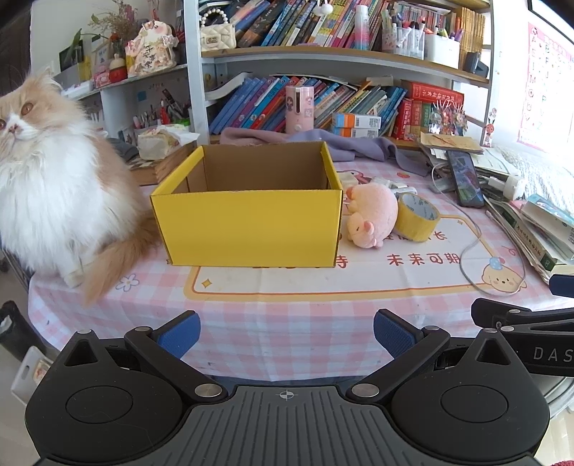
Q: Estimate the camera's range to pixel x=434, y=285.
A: 13.1 in.
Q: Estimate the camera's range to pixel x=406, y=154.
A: 28.8 in.
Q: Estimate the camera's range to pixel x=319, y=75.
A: 27.8 in.
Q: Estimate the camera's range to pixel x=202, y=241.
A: 13.4 in.
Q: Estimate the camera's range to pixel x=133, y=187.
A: 15.5 in.
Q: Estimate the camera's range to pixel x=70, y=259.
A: 12.2 in.
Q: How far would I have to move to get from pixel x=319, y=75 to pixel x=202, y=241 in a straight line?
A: 26.6 in.
